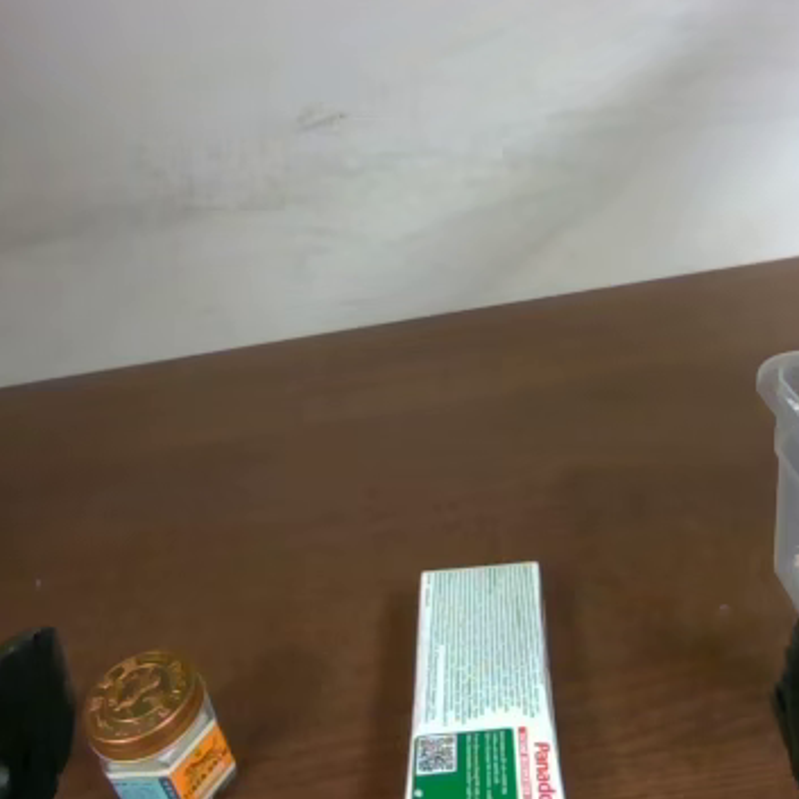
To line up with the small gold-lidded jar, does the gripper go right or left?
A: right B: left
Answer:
B
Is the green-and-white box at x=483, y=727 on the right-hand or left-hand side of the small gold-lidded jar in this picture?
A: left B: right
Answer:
B
